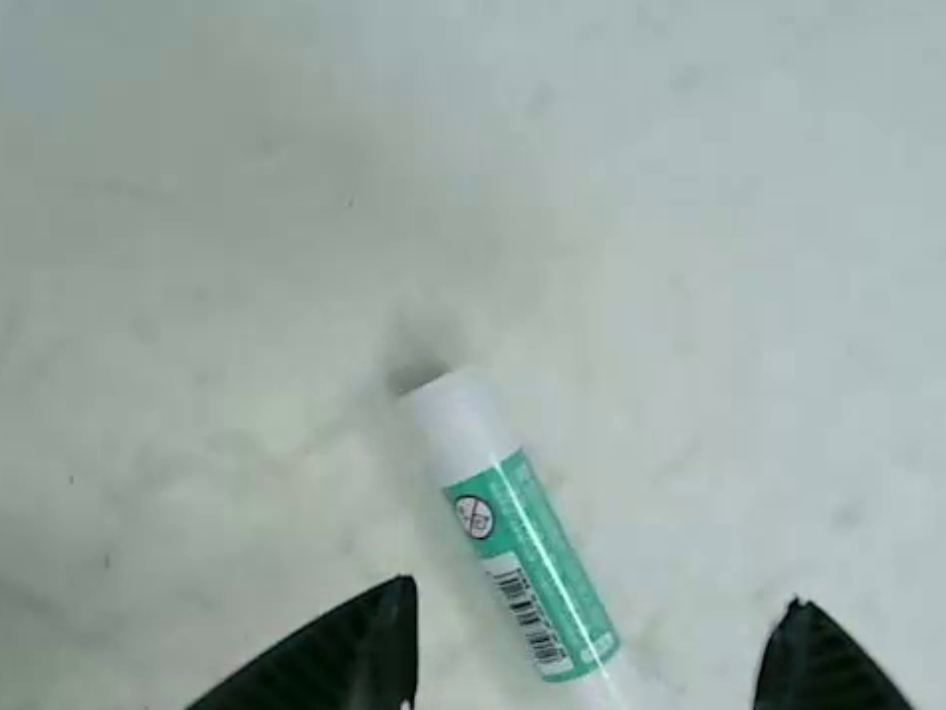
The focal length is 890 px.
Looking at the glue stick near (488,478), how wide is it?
2.0 cm
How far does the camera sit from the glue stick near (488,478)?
19.5 cm
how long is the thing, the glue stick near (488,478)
8.9 cm
